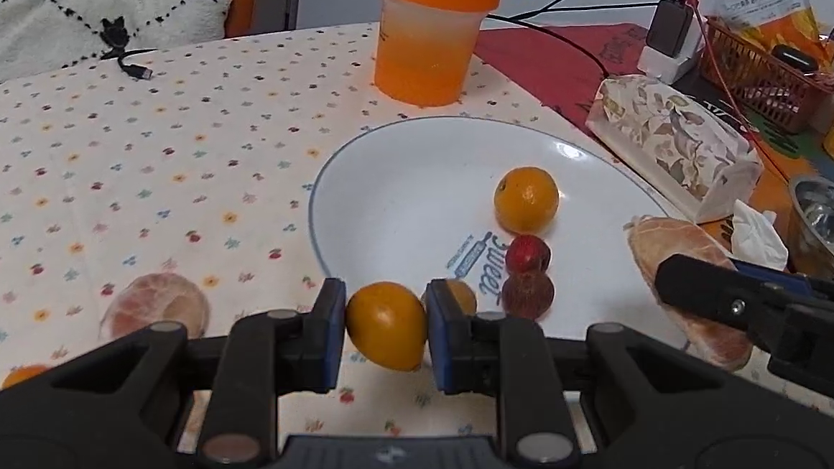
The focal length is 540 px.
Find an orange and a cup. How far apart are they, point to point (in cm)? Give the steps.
Orange: pixel (384, 312), depth ≈ 13.5 cm
Cup: pixel (436, 1), depth ≈ 38.0 cm
Offset across the image ≈ 16.2 cm
Depth offset = 38.0 - 13.5 = 24.5 cm
Total distance = √(offset across the image² + depth offset²) = √(16.2² + 24.5²) = 29.4 cm
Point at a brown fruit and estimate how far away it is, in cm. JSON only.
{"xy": [528, 293], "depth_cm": 24.5}
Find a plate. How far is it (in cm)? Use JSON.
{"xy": [404, 202], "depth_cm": 30.9}
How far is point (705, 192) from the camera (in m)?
0.34
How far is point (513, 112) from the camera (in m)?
0.45
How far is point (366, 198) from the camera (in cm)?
29.4
